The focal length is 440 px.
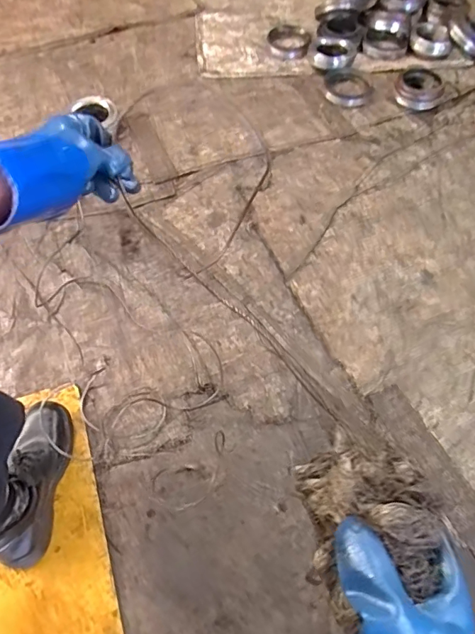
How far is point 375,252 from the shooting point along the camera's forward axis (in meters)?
1.079

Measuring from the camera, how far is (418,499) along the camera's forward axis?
29.4cm

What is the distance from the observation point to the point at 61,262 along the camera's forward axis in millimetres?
1050

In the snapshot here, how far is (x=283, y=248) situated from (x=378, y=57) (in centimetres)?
87.5

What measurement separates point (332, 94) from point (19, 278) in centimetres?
105.6

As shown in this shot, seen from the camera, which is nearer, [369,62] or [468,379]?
[468,379]

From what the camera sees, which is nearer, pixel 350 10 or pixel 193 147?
pixel 193 147

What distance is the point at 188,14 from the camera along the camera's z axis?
1.542 m

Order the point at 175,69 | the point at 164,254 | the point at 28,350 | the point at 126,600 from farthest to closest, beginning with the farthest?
the point at 175,69 > the point at 164,254 > the point at 28,350 > the point at 126,600

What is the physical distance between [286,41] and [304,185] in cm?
65.5

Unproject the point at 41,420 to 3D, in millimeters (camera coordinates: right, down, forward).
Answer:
(-350, 184, 791)

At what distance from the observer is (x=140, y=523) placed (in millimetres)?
770

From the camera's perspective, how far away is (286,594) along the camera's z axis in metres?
0.723

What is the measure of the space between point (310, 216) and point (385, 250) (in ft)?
0.678

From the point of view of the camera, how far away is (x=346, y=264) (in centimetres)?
107.2

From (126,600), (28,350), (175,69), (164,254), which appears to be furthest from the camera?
(175,69)

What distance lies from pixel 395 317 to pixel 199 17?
1.267 m

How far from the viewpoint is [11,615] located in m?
0.693

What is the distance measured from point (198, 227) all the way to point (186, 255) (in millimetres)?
87

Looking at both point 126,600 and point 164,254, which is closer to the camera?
point 126,600

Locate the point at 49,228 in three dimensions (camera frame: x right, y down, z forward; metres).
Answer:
(-0.464, -0.217, 1.091)

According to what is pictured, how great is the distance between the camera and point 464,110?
1.363 meters

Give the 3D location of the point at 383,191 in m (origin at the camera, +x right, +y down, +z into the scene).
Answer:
(0.390, -0.335, 1.184)
